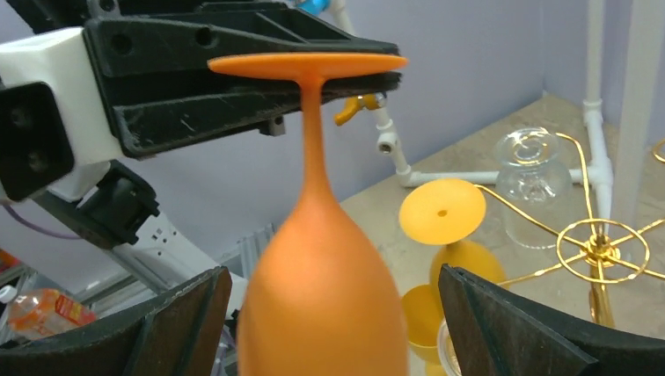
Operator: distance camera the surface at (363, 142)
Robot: 86.1 cm
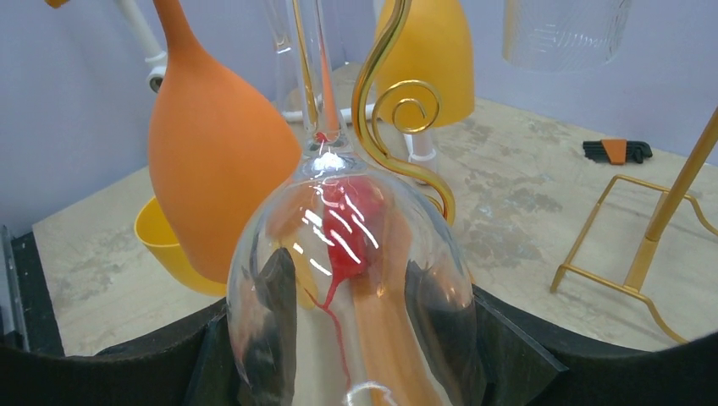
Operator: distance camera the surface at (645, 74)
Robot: 46.2 cm
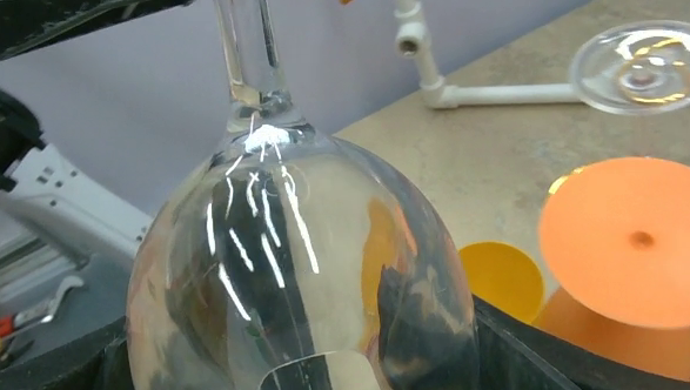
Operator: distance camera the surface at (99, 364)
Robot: 7.9 cm
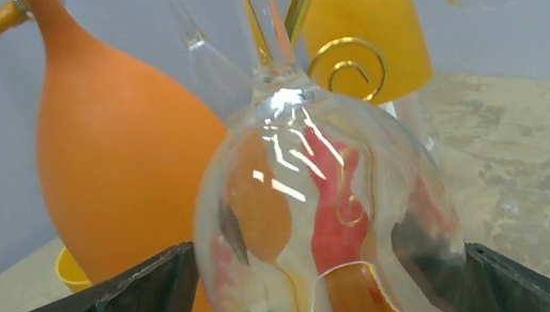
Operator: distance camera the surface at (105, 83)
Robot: 17.5 cm
